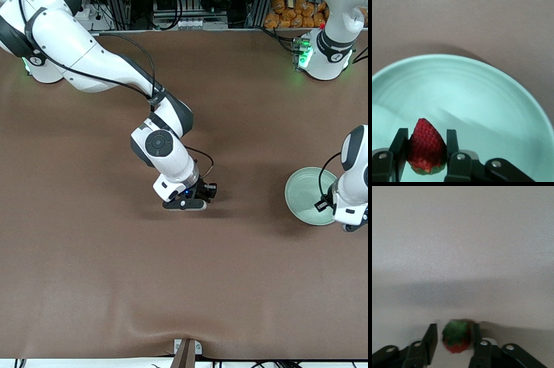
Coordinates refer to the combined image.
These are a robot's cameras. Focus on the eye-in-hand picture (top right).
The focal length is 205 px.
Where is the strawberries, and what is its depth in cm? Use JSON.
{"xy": [425, 145], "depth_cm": 13.6}
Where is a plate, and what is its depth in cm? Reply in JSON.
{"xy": [374, 95], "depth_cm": 19.4}
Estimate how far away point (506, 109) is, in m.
0.19
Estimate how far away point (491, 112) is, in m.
0.19
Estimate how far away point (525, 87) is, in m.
0.18
